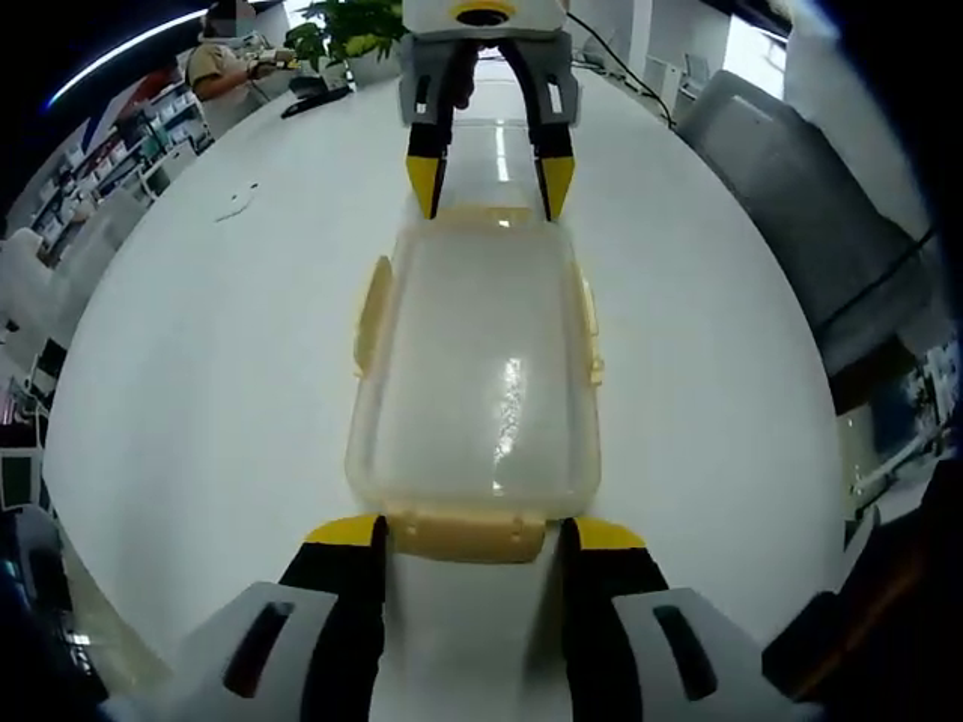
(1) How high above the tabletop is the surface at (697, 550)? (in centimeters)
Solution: 0.0 cm
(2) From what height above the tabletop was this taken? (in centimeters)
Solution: 14.0 cm
